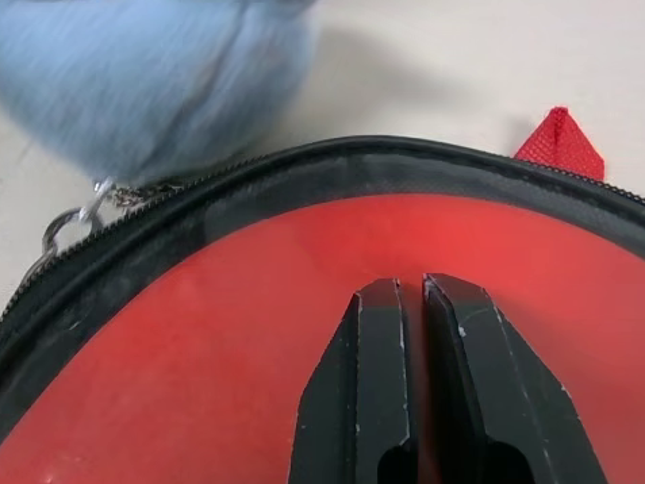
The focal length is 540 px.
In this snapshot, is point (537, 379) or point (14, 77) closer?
point (537, 379)

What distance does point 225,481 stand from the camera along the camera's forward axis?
8.9 cm

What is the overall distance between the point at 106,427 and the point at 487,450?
67 mm

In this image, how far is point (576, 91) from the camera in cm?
15.8

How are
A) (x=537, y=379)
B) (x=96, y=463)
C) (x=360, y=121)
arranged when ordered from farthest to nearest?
(x=360, y=121) > (x=96, y=463) > (x=537, y=379)

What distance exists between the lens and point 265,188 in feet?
0.392

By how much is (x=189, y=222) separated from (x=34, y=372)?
4.0cm

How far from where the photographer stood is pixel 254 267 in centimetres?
11.1

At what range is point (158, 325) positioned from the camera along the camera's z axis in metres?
0.105

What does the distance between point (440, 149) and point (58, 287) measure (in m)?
0.088

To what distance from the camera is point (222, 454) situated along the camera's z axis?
9.1 cm

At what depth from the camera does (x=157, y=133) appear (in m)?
0.116

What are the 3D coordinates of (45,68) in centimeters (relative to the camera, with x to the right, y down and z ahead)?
(-5.5, -3.4, 10.8)

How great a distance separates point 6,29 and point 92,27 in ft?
0.060

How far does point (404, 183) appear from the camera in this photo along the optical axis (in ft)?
0.404

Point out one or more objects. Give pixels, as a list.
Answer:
- small metal chain (77,219)

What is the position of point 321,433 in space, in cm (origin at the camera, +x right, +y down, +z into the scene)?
(0.0, 2.2, 6.2)

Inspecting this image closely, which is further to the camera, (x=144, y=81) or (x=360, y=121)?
(x=360, y=121)
